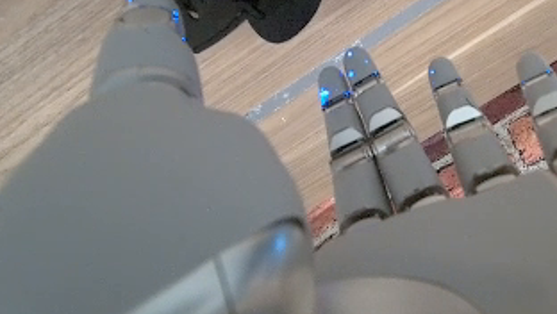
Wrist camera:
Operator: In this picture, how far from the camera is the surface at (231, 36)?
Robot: about 25.3 centimeters
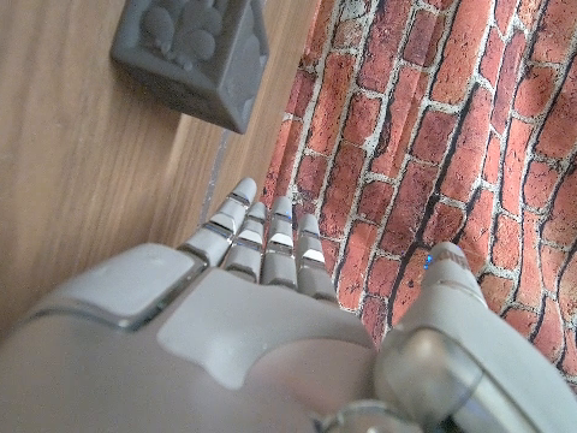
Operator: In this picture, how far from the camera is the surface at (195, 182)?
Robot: about 25.2 centimeters
